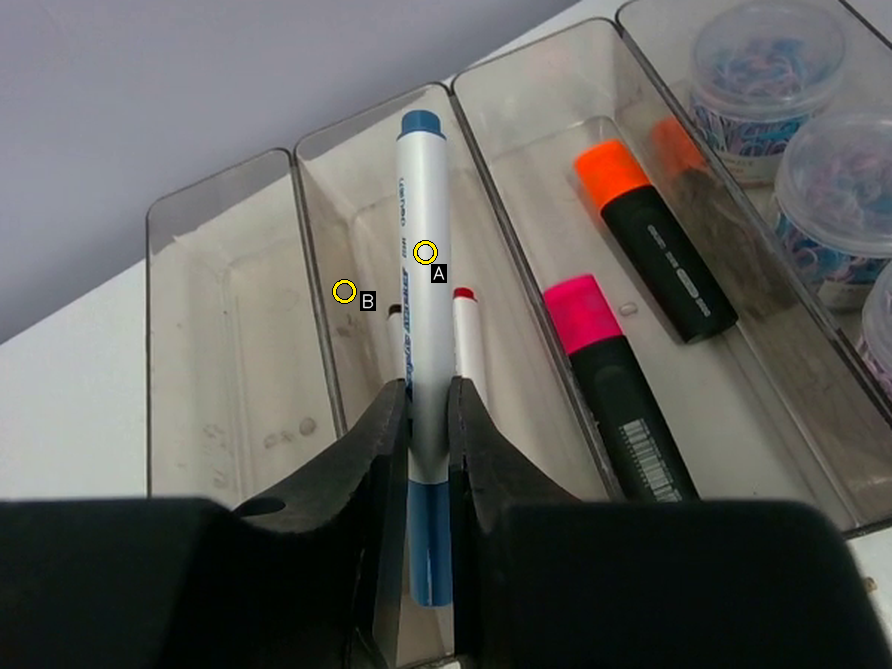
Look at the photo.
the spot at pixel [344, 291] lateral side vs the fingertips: left
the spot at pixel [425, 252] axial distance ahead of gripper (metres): 0.022
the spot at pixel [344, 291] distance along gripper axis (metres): 0.099
